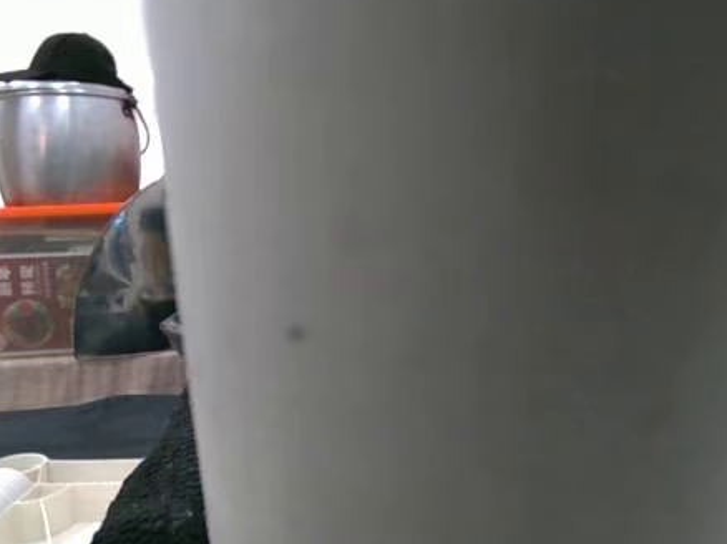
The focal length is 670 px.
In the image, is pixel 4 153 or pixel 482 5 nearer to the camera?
pixel 482 5

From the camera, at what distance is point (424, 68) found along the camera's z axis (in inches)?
1.72

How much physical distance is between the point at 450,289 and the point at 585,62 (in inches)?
0.67

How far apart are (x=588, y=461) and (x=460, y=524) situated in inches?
0.46

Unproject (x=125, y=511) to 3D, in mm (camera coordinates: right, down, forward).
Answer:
(-26, 26, 71)

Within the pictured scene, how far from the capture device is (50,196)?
1.063 metres

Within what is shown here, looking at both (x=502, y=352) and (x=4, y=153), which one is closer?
(x=502, y=352)

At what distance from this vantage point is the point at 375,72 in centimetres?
4.4

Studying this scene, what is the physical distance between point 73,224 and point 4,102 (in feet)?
0.767

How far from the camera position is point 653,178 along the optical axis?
1.75 inches

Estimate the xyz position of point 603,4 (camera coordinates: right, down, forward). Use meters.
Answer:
(0.014, -0.016, 0.041)

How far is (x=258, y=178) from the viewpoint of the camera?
0.166ft

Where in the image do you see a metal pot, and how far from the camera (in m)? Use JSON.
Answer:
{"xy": [67, 140], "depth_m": 1.065}

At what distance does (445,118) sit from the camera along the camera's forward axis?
44mm

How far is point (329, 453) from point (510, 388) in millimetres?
16

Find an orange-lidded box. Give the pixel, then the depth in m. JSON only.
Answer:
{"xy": [25, 287], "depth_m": 1.046}

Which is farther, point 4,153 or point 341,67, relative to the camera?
point 4,153

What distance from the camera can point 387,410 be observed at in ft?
0.170

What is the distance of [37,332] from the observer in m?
1.049
